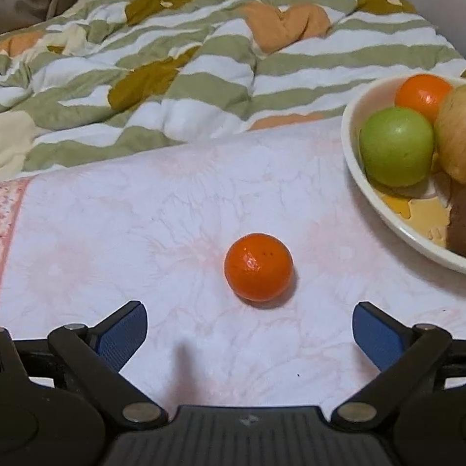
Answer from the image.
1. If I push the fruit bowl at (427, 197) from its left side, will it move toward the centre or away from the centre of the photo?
Away from the centre.
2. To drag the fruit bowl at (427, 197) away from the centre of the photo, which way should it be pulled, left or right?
Right.
